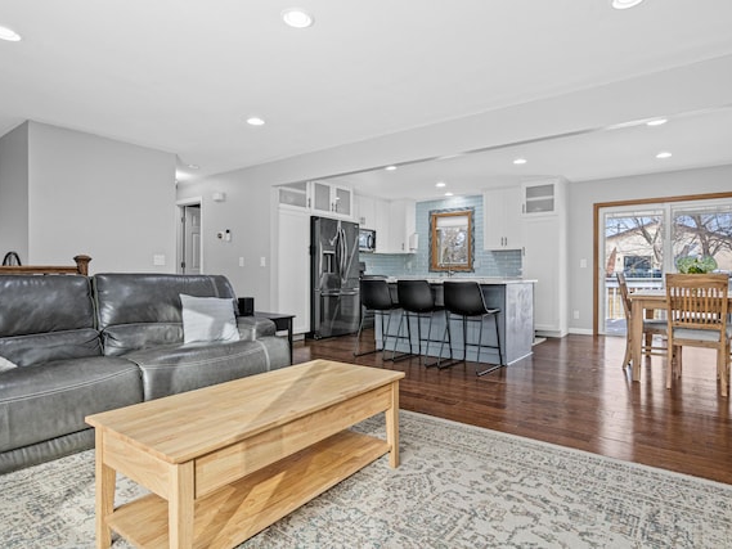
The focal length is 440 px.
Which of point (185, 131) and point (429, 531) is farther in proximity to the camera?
point (185, 131)

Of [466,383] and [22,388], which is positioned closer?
[22,388]

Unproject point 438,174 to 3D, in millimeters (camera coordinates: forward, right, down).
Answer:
(6182, 1023, -1417)

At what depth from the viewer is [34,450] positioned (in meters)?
2.13

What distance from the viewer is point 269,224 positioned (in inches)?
227

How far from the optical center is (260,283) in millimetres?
5873

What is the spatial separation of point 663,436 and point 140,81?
4.31 m

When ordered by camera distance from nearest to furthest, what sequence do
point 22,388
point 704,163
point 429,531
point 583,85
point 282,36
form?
point 429,531
point 22,388
point 282,36
point 583,85
point 704,163

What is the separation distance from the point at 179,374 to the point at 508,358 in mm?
3152

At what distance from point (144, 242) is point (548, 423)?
4.59 metres

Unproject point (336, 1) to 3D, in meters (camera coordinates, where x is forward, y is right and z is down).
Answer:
(2.39, -0.16, -1.47)

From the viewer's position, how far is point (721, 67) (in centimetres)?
278

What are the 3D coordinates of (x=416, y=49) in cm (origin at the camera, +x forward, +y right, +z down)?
(285, 33, -146)

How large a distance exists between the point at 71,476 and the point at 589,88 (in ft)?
13.2

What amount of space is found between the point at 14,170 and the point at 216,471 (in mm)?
4698

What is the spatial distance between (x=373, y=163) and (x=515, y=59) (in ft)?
6.42

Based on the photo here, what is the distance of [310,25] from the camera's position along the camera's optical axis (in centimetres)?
261

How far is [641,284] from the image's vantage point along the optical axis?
6284 mm

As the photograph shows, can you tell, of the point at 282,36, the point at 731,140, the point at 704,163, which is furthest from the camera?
the point at 704,163

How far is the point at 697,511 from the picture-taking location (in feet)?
5.60

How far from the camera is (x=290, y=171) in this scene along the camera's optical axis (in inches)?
217

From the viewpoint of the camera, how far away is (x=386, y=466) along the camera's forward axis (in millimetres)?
2129
